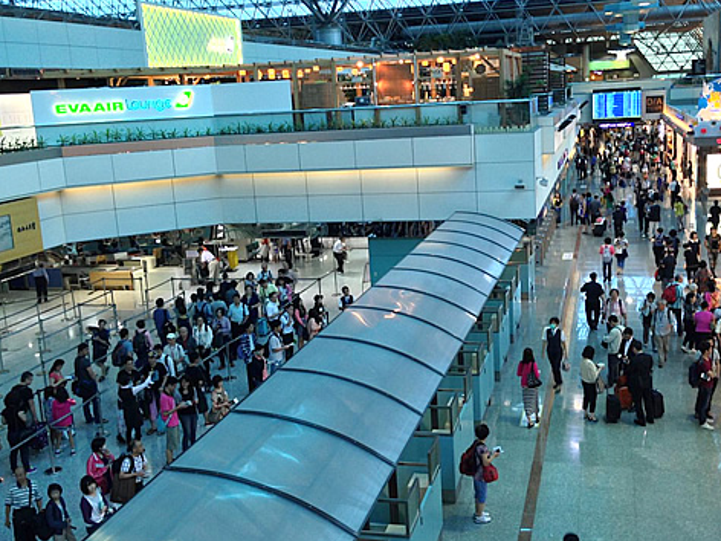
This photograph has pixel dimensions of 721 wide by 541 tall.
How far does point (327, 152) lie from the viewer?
20409 mm

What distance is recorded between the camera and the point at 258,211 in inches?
860

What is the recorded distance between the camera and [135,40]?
3292 centimetres

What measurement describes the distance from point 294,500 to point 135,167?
1574 centimetres

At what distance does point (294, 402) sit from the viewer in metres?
7.61

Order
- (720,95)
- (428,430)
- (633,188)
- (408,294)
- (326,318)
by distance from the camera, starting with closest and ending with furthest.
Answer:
(428,430) → (408,294) → (326,318) → (720,95) → (633,188)

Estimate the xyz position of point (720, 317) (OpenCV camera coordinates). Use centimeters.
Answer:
(606, 79, 1329)

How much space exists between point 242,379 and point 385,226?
7.32m

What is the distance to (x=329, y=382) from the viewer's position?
8162mm

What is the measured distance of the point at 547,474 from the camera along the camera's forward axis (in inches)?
403

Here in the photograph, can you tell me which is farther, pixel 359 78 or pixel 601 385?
pixel 359 78

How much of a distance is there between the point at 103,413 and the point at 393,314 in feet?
19.3

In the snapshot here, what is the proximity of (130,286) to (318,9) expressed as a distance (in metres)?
49.8

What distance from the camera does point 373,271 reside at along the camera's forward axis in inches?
854

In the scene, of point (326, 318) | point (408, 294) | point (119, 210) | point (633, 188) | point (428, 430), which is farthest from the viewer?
point (633, 188)

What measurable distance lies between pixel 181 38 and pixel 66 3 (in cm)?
5412

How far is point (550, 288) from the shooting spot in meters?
21.2

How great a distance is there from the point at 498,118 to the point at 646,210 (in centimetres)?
1039

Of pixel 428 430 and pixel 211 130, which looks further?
pixel 211 130

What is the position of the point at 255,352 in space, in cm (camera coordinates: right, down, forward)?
(-173, 135, 1341)

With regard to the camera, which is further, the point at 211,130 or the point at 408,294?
the point at 211,130

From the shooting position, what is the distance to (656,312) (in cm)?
1441

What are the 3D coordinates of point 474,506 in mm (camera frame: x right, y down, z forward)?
(1357, 2808, 9560)
